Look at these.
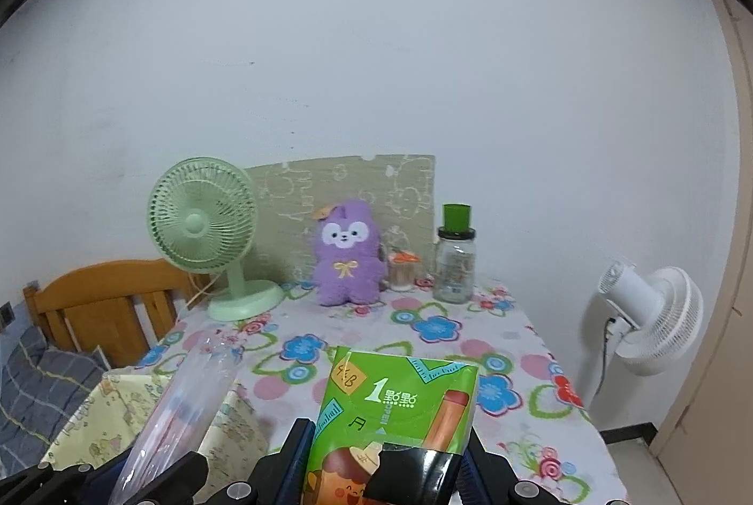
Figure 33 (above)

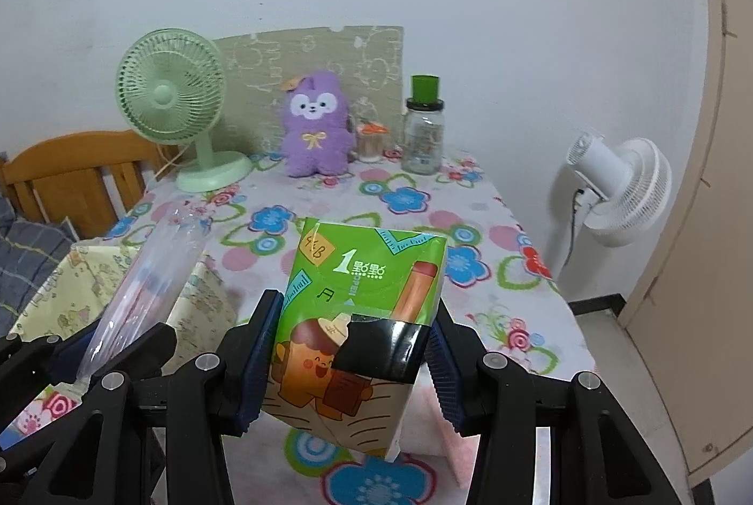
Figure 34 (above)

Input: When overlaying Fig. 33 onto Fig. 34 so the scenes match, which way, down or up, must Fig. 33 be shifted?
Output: up
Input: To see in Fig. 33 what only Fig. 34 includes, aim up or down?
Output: down
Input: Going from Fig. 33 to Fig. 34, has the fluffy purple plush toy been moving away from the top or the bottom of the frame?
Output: the bottom
